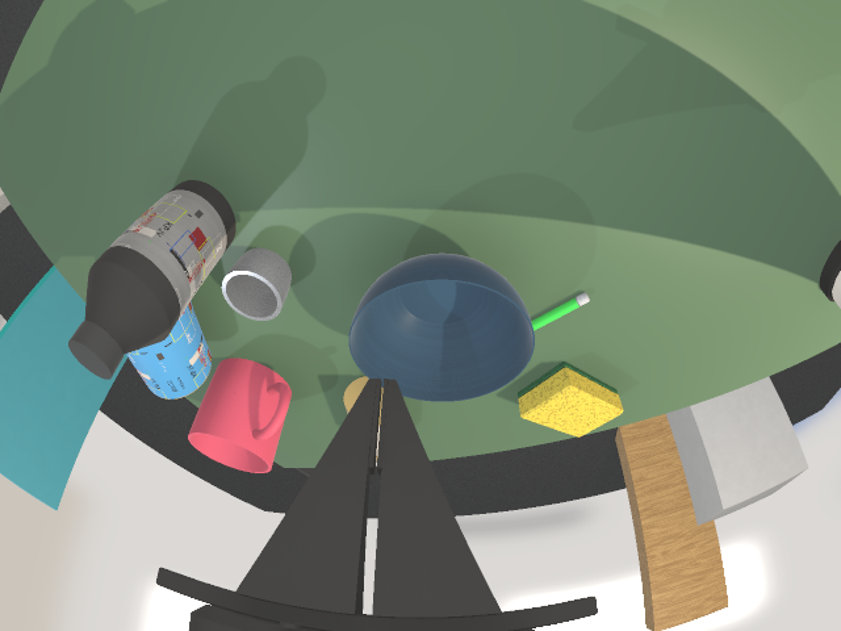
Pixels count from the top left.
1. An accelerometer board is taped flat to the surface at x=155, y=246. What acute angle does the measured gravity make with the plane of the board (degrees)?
0
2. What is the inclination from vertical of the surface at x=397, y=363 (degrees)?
18
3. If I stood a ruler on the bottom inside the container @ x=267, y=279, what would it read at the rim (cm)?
2.7
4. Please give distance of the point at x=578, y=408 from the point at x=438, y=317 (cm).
17.0
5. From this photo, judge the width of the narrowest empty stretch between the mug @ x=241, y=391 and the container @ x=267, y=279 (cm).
8.7
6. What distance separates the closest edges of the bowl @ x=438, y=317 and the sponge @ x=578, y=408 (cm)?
8.7
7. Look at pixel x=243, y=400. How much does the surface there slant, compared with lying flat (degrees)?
90
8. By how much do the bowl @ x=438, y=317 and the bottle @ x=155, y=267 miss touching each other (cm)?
9.7
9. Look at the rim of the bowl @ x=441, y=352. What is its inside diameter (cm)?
10.8
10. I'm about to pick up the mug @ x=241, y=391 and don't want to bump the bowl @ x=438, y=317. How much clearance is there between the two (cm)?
10.9
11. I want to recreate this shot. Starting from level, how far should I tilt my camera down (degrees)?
45
